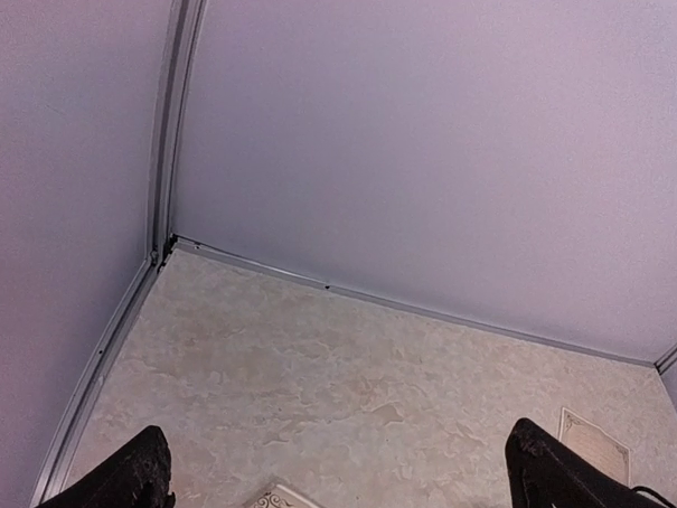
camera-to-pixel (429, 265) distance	0.604 m
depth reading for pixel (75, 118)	0.261 m
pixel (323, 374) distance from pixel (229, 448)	0.156 m
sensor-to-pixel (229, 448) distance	0.368 m
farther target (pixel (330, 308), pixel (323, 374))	pixel (330, 308)
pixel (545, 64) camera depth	0.406 m
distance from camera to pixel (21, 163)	0.208 m
